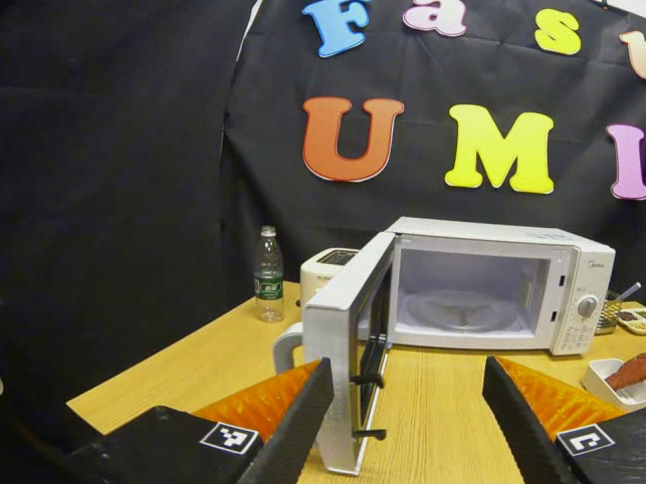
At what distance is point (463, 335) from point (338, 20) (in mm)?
1134

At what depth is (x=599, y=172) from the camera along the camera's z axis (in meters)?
0.680

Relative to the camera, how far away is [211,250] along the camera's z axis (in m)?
0.972

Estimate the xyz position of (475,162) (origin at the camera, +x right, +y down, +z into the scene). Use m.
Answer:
(0.437, -0.268, 0.832)

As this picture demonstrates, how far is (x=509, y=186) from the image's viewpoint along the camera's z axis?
811 mm

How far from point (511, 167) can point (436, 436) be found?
2.752 ft

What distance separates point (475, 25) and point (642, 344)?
1179 mm

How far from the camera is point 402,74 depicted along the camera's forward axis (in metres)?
0.852

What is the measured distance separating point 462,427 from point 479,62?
107.2 cm

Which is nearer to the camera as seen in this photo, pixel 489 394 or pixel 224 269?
pixel 489 394

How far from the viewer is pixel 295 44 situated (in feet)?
2.957

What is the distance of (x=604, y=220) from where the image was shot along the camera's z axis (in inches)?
27.17

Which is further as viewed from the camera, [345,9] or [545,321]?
[345,9]

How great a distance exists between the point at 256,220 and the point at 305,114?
0.396 meters

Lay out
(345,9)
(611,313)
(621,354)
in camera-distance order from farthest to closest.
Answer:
(345,9) → (611,313) → (621,354)

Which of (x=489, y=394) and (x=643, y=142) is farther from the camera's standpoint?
(x=643, y=142)

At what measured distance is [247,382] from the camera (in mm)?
436

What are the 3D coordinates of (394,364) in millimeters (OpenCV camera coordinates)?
(105, 231, 488)

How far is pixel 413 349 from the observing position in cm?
52.8

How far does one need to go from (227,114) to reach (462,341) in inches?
37.34

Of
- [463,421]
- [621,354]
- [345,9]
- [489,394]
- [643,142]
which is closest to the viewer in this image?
[489,394]

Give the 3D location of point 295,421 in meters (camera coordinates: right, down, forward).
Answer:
(-0.015, 0.074, 0.102)

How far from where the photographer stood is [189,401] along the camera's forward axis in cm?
37.0
